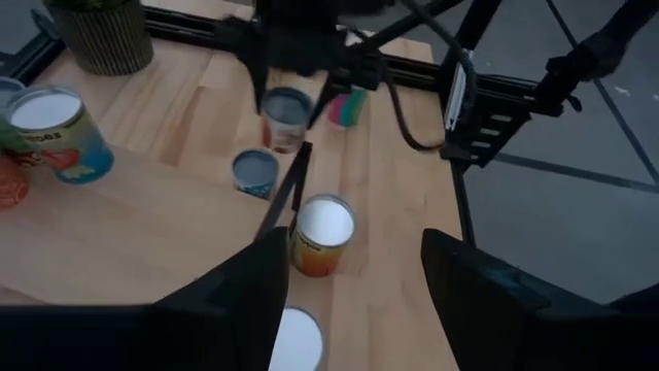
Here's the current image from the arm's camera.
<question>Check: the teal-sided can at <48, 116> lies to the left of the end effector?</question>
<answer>yes</answer>
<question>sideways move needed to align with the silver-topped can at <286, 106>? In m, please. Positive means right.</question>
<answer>-0.065</answer>
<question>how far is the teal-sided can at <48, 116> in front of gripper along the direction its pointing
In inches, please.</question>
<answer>9.8</answer>
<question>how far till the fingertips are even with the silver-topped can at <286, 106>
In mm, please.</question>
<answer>314</answer>
